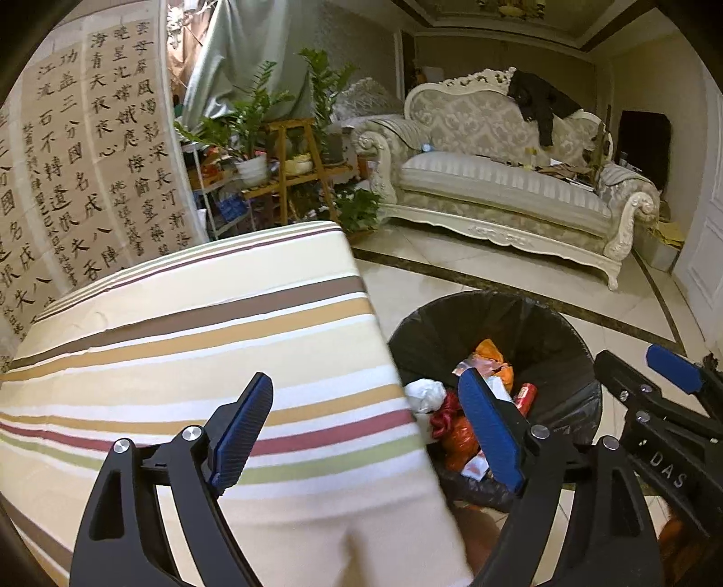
<question>Please tell me the depth of the point at [573, 218] as seen from the camera. (in cm)</question>
<answer>107.6 cm.</answer>
<question>For my depth test, please say which of the point at [270, 271] and the point at [392, 177] is the farther object.</question>
<answer>The point at [392, 177].</answer>
<question>Guess how far the point at [474, 250] is from the lens. (in cm)</question>
<answer>150.4 cm.</answer>
<question>Is the point at [316, 400] or the point at [481, 91] the nearer one?</question>
<answer>The point at [316, 400].</answer>
<question>Compute the norm of the vector from the point at [278, 393] to the point at [481, 91]. (in cm)</question>
<answer>225.0 cm.</answer>
<question>From the camera, how far is the point at [278, 393] (cm)?</question>
<answer>18.7 cm.</answer>
<question>What is the distance between the point at [270, 271] and the point at [474, 250], measured point to point (cm)?</question>
<answer>143.3 cm.</answer>
